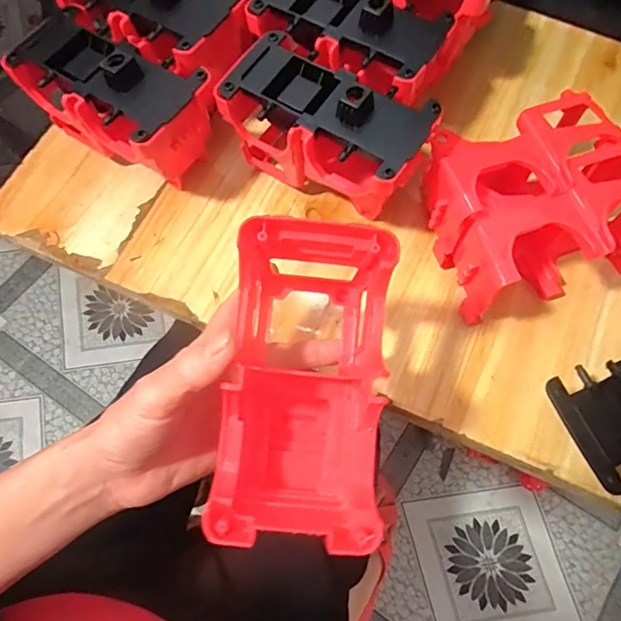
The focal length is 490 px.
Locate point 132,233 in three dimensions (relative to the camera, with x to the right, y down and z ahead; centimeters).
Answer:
(-15.1, -6.6, 41.5)

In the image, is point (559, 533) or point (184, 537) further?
point (559, 533)

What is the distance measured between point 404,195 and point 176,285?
0.682 feet

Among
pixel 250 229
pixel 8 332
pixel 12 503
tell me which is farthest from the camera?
pixel 8 332

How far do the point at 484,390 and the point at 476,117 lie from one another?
26.0cm

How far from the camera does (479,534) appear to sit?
0.817 m

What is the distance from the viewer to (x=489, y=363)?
36.9cm

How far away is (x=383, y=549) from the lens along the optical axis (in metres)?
0.766

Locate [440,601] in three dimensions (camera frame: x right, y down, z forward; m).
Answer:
(0.207, 0.465, 0.780)

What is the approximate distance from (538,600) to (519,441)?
0.611 metres

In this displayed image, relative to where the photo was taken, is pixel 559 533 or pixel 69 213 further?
pixel 559 533

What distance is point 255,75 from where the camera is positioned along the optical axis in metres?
0.371

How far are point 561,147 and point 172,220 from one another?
0.311m

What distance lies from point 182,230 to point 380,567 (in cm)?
61.8

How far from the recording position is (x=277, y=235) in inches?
9.96

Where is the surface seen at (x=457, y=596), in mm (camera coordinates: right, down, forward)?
(236, 459, 784)

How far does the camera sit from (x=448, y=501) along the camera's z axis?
0.836 m

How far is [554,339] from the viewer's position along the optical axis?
375 millimetres

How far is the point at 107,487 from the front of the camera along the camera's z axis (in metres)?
0.268

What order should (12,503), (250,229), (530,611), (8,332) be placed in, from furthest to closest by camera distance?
(8,332) > (530,611) > (12,503) > (250,229)

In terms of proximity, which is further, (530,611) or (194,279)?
(530,611)

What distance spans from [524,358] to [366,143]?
0.199 metres

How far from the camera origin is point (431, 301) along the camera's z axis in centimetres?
38.9
